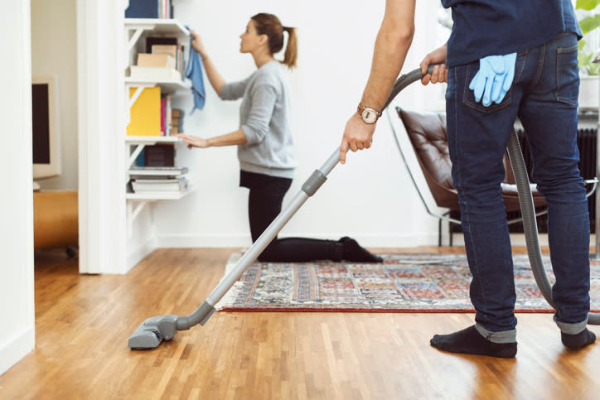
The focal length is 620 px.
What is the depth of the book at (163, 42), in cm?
297.7
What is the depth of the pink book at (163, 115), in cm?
302.0
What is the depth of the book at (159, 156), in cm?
302.0
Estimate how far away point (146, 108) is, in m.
2.838
